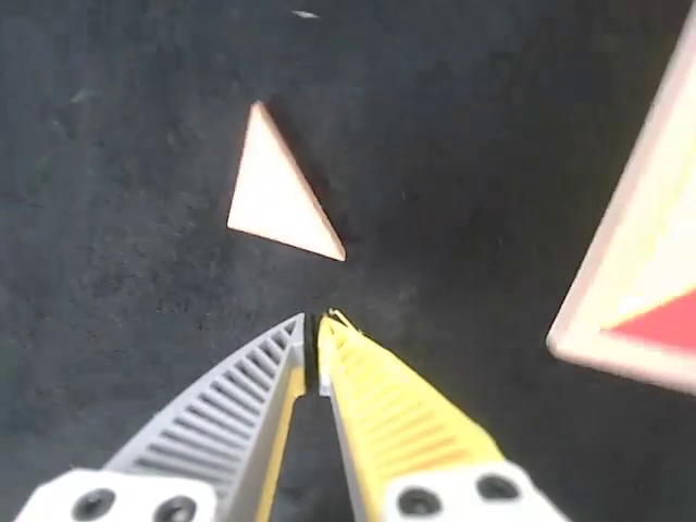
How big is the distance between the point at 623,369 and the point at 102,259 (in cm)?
17.3

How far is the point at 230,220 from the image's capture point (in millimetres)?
146

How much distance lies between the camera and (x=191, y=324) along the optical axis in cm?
16.1

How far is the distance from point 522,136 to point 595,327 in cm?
6.6

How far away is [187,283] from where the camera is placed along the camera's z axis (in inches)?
6.11

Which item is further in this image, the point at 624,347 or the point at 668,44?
the point at 624,347

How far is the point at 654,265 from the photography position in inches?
5.86

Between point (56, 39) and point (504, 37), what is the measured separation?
114 millimetres

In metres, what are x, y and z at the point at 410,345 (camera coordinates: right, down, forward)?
(0.025, 0.030, 0.164)

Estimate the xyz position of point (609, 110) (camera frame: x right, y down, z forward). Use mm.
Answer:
(73, -39, 133)

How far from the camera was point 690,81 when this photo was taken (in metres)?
0.13

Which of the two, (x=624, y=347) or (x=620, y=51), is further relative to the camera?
(x=624, y=347)

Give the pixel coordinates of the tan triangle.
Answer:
[277, 197]

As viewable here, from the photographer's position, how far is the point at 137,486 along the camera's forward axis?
0.233 ft

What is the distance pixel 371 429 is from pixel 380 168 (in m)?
0.07

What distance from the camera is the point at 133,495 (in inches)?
2.75

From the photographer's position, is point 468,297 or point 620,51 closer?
point 620,51

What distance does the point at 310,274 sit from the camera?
15.4 centimetres
